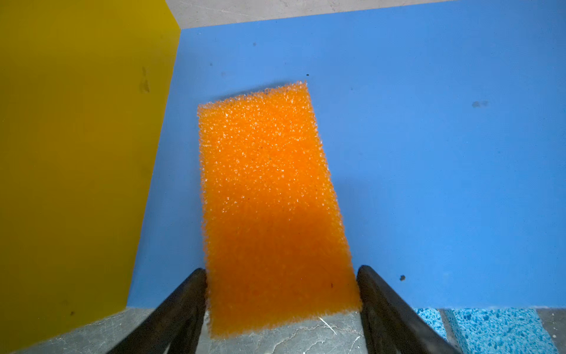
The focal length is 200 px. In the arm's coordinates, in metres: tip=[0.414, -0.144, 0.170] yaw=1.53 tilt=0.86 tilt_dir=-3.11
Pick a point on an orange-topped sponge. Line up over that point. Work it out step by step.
Orange-topped sponge: pixel (263, 189)
Where the gripper would land: (283, 279)
Offset right in the image ≈ -0.009 m
Offset up in the image ≈ 0.041 m
Image right, in the arm's axes = (cos(yaw), sin(yaw)) = (cos(1.53), sin(1.53)) = (0.041, 0.999)
Image up, in the arm's axes = (-sin(yaw), cos(yaw)) = (-0.999, 0.041)
Move = offset right × image right + offset up × image up = -0.009 × (0.041, 0.999) + 0.041 × (-0.999, 0.041) = (-0.041, -0.007) m
New position = tip + move = (0.414, -0.144) + (-0.041, -0.007) = (0.373, -0.151) m
Length of the move = √((-0.041)² + (-0.007)²) = 0.042 m
Already lined up (within 0.02 m)? 0.042 ≥ 0.02, so no
